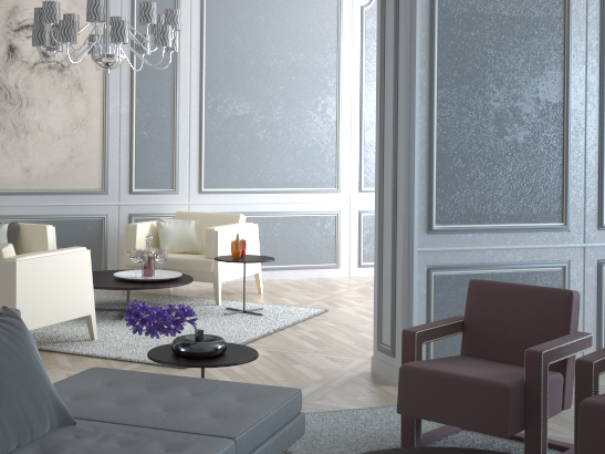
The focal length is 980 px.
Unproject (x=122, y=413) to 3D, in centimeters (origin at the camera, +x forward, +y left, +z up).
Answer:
(295, 54, -55)

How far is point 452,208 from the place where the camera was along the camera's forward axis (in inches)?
193

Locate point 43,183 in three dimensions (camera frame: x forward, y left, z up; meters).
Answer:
(7.70, 2.05, 0.34)

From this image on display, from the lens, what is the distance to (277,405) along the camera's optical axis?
121 inches

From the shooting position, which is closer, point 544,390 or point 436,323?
point 544,390

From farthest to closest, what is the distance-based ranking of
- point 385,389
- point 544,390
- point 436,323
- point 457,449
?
point 385,389
point 436,323
point 544,390
point 457,449

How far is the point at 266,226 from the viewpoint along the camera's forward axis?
842 cm

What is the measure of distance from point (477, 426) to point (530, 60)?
2202 millimetres

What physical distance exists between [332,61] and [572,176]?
3.75 meters

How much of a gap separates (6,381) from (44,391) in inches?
6.4

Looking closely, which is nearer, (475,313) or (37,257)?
(475,313)

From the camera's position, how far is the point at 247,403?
10.2 feet

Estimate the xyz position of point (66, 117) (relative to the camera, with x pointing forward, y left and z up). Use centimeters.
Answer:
(771, 188, 87)

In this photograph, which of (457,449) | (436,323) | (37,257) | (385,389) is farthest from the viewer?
(37,257)

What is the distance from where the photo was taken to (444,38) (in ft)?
15.8

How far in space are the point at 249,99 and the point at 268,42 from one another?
0.51 metres

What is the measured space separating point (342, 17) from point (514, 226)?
13.1ft

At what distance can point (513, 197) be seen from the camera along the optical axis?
502 cm

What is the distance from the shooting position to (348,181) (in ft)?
28.5

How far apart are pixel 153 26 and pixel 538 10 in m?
2.83

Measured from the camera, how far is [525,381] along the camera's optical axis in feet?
11.6

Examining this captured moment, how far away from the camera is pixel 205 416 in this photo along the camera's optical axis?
2968 mm

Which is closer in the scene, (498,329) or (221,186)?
(498,329)
